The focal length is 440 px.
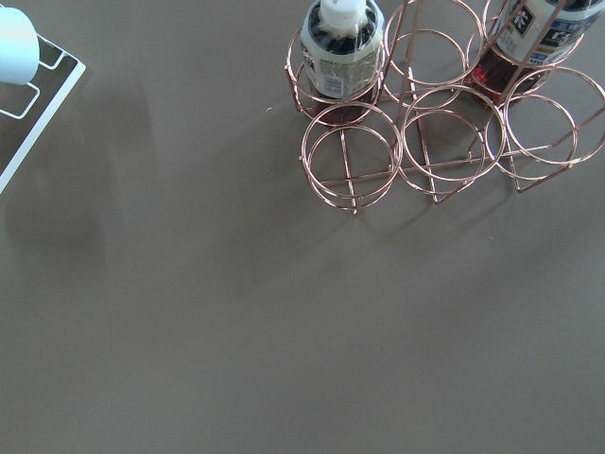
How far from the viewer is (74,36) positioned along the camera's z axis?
1.799 feet

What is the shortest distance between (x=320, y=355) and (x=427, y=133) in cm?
27.0

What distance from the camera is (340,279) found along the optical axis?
18.90 inches

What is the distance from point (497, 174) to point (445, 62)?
140mm

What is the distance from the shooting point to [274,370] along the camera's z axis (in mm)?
474

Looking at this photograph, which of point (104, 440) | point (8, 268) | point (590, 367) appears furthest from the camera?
point (8, 268)

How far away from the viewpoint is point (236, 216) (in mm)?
500

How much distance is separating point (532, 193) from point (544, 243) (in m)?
0.06

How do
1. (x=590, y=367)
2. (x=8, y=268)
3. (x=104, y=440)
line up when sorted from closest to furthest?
(x=590, y=367) → (x=104, y=440) → (x=8, y=268)

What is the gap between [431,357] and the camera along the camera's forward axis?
46.1 cm

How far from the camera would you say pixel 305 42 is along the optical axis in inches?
13.11

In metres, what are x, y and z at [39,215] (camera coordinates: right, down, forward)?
(-0.314, -0.017, 0.523)

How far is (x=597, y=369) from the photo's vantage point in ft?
1.46

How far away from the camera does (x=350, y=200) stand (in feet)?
1.61

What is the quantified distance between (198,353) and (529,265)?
368 mm

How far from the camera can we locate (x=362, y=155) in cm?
49.4

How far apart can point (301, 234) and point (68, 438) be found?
344 millimetres

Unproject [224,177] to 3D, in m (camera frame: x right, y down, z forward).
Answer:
(-0.090, -0.060, 0.507)

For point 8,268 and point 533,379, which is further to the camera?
point 8,268

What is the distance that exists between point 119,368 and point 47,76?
0.36 meters

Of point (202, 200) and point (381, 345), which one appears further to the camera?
point (202, 200)

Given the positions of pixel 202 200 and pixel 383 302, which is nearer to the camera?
pixel 383 302

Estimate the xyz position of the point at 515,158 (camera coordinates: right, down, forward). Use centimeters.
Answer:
(23.2, -7.8, 47.9)
